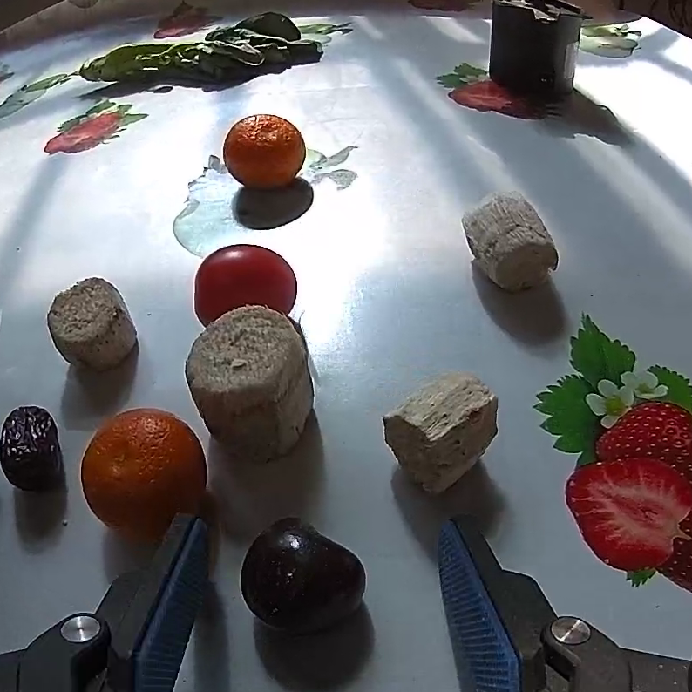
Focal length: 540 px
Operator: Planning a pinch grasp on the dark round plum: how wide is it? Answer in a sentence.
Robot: The real-world width of the dark round plum is close to 2.7 cm.
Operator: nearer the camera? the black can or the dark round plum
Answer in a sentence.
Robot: Of the black can and the dark round plum, the camera is closer to the dark round plum.
